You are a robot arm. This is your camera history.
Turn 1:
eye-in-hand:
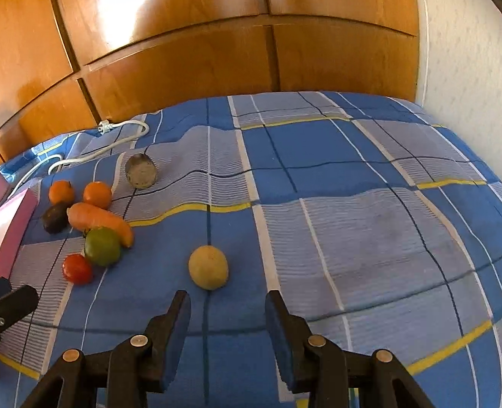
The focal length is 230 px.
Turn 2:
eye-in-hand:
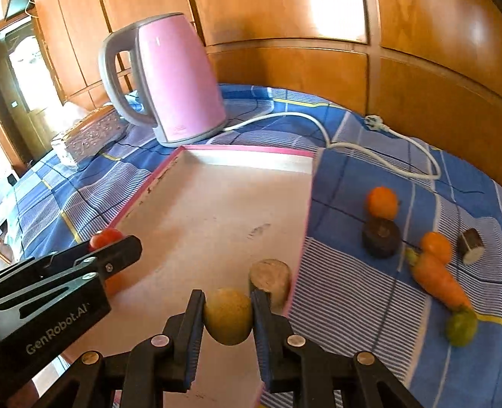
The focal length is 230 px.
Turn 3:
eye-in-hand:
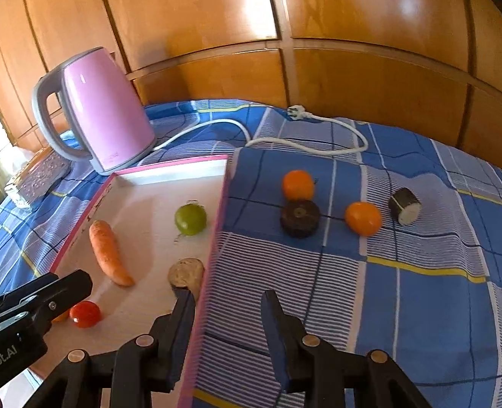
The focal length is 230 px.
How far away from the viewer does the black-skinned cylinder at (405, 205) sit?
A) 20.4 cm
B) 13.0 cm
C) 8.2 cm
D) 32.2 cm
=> A) 20.4 cm
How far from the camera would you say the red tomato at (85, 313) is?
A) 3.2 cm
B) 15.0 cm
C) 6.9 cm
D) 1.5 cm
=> B) 15.0 cm
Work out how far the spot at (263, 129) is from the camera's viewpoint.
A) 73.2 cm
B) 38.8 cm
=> B) 38.8 cm
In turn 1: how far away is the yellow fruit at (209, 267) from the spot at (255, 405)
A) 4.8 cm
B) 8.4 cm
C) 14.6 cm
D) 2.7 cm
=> B) 8.4 cm
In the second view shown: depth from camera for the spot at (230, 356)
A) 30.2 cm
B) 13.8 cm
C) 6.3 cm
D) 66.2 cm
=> B) 13.8 cm
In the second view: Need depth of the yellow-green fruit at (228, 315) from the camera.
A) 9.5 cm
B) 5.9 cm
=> A) 9.5 cm
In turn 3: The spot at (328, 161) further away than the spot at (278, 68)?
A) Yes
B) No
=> B) No
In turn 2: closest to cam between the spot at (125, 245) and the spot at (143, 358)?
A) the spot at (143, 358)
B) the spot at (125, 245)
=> A) the spot at (143, 358)
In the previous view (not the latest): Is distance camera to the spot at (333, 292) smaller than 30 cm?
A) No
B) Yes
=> B) Yes
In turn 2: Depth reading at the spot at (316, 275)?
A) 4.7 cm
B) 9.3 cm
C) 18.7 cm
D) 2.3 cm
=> C) 18.7 cm
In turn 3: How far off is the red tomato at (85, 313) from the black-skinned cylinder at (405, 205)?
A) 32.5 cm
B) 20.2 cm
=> A) 32.5 cm
